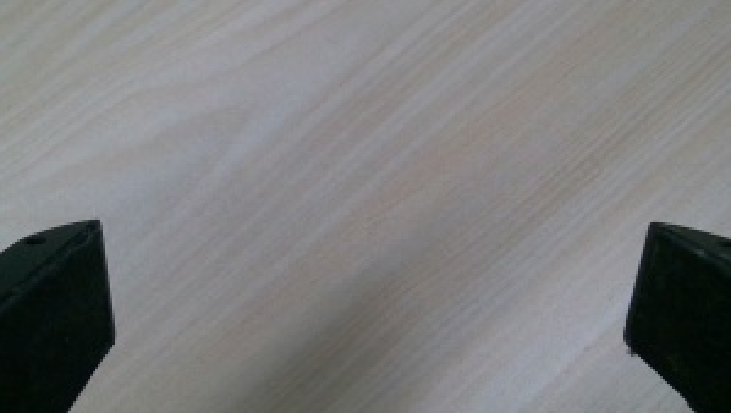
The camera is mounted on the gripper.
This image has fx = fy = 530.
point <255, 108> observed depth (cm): 17.9
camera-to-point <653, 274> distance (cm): 9.2
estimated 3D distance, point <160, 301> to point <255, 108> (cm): 7.0
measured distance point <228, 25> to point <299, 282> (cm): 9.4
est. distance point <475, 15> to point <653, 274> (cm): 13.4
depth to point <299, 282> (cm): 16.5
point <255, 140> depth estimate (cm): 17.6
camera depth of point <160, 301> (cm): 15.8
